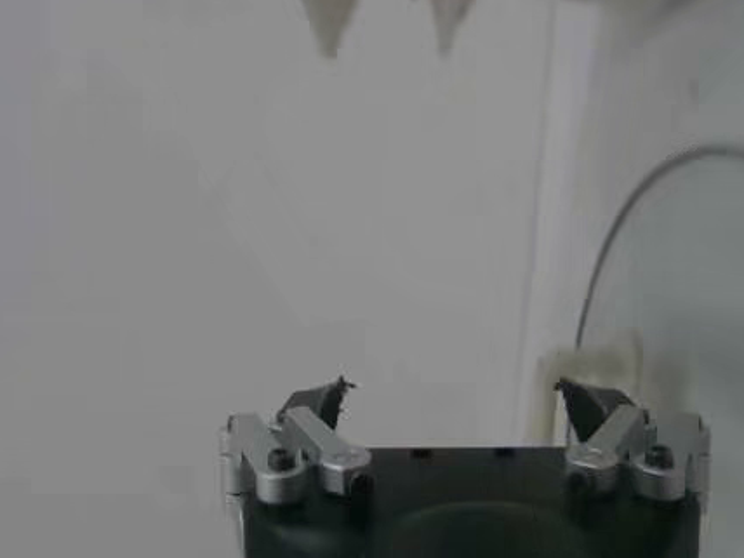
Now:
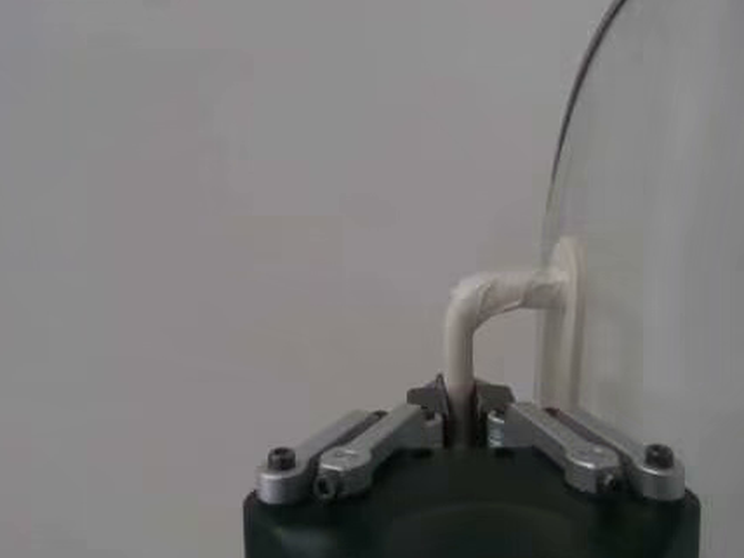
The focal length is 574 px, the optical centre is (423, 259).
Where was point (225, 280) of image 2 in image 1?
[138, 363]
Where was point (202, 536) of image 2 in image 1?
out of view
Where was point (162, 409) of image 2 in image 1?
[65, 485]
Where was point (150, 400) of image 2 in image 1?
[54, 477]
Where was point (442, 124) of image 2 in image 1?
[344, 231]
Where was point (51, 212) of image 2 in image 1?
out of view
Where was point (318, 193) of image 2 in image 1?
[231, 287]
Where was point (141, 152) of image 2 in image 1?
[68, 242]
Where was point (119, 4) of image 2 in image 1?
[59, 112]
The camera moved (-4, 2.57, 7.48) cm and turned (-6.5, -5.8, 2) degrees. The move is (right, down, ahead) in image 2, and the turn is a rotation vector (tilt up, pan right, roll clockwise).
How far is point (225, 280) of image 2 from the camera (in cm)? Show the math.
Same point in image 1: (138, 363)
Lens distortion: small
With the camera's turn undone = (138, 363) rotated by (6.5, 5.8, -2) degrees = (213, 302)
Disparity in y = 302 − 280 = 22 px
Pixels from centre = 302 − 259 = 43 px
Depth = (focal length × move down − pixels from centre × move ahead) ÷ disparity = (574 × 2.57 − 43 × 7.48) ÷ 22 = (1475.18 − 321.64) ÷ 22 = 1153.54 ÷ 22 = 52.4 cm
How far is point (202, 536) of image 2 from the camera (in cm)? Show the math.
Same point in image 1: out of view, so can't triangulate
Depth ≈ 55.5 cm
